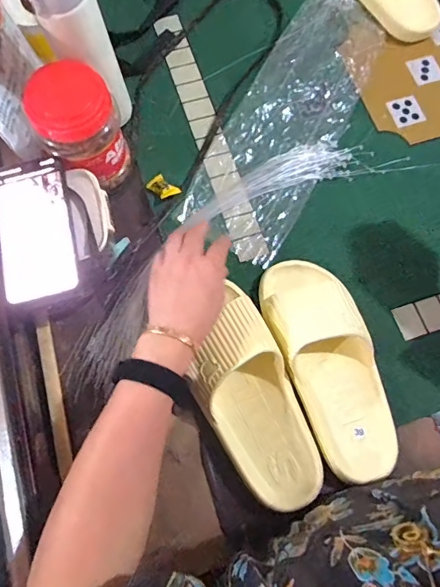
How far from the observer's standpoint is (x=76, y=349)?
511 millimetres

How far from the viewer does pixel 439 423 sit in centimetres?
48.6

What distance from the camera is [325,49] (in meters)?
0.624

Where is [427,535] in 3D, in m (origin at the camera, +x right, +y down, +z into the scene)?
(0.141, 0.165, 0.301)

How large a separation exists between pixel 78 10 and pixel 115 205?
0.697 ft

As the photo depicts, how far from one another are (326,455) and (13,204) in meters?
0.421

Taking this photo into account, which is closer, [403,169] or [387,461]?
[387,461]

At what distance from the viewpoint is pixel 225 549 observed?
0.444 meters

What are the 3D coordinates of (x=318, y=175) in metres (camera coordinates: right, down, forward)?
(0.126, -0.151, 0.568)

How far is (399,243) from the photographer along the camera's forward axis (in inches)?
22.08

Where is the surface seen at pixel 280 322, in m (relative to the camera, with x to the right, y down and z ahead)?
(0.064, 0.031, 0.471)

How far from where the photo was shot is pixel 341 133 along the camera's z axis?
593 mm

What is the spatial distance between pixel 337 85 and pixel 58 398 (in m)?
0.547

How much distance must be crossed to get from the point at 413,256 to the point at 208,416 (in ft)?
1.057

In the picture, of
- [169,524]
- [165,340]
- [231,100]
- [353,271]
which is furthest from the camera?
[231,100]

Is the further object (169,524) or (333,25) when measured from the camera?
(333,25)

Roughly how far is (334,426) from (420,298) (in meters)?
0.192

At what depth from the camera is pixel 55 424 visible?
482mm

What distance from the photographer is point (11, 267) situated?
45.2cm

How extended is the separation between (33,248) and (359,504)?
396mm

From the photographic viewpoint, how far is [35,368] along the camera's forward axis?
483mm

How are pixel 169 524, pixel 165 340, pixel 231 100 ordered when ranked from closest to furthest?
pixel 165 340 < pixel 169 524 < pixel 231 100

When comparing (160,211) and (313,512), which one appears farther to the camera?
(160,211)
